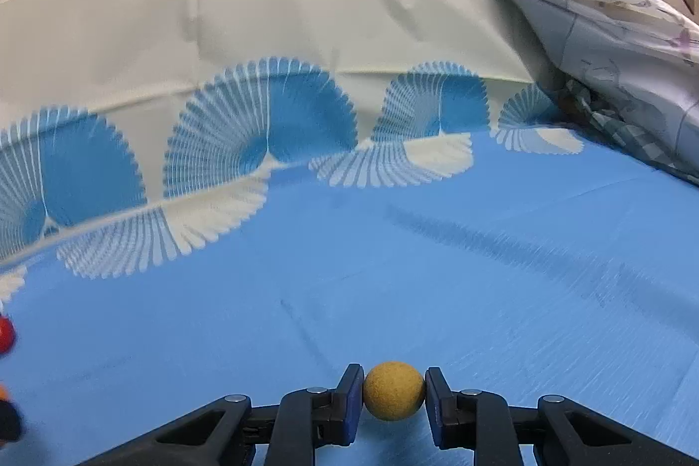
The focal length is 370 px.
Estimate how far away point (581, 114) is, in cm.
69.4
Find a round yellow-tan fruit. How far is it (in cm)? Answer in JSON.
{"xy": [394, 388], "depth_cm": 13.1}
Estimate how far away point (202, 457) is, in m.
0.060
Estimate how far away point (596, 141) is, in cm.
64.7
